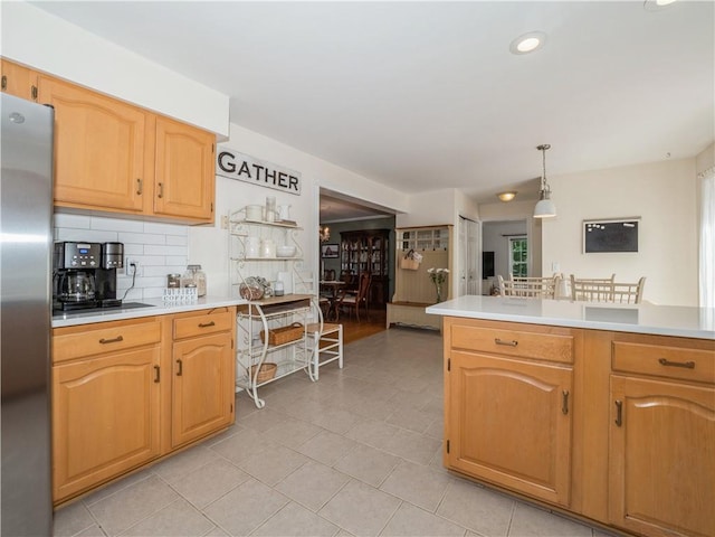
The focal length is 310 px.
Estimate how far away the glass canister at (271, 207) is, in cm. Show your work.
Opposite edges: (270, 196), (271, 222)
True span ~ 25.3 cm
Span in pixels = sqrt((271 - 270)**2 + (222 - 196)**2) = 26 px
Depth = focal length * true span / span in pixels = 310 * 25.3 / 26 = 301.7 cm
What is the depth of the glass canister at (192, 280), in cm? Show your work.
Opposite edges: (199, 264), (199, 297)
True span ~ 25.6 cm
Span in pixels = 297 - 264 = 33 px
Depth = focal length * true span / span in pixels = 310 * 25.6 / 33 = 240.5 cm
